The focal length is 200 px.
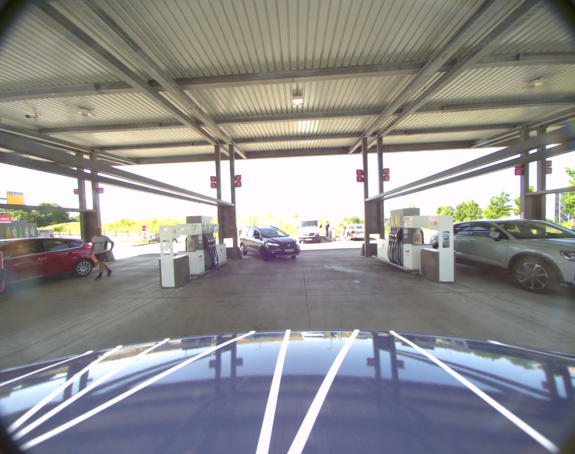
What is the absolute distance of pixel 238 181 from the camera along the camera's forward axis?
31.3 feet

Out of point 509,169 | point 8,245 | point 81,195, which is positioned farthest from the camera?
point 81,195

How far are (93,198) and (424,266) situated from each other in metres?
14.2

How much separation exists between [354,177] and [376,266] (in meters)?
4.15

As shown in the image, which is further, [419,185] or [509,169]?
[419,185]

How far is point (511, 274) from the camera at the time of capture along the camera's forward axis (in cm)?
446

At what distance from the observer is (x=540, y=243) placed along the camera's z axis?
14.5 ft

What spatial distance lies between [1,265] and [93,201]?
571cm

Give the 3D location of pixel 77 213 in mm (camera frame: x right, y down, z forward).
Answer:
(-9623, -732, 9194)

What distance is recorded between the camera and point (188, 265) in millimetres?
6056

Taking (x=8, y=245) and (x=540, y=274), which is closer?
(x=540, y=274)

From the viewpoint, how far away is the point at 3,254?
547 centimetres

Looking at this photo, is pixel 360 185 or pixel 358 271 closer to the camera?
pixel 358 271

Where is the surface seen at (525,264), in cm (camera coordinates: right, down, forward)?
(510, 76, 435)

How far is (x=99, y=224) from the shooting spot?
10.1 meters

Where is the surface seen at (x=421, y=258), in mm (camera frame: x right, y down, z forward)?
(3606, 788, 5499)

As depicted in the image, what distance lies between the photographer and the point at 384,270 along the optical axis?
7240 millimetres

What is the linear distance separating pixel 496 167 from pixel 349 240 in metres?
15.6

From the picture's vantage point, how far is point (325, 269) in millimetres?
7722

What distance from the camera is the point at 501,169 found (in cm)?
310

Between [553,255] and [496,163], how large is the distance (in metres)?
2.48

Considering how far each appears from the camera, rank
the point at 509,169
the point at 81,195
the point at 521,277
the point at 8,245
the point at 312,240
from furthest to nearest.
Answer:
the point at 312,240 > the point at 81,195 > the point at 8,245 > the point at 521,277 > the point at 509,169

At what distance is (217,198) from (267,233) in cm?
293
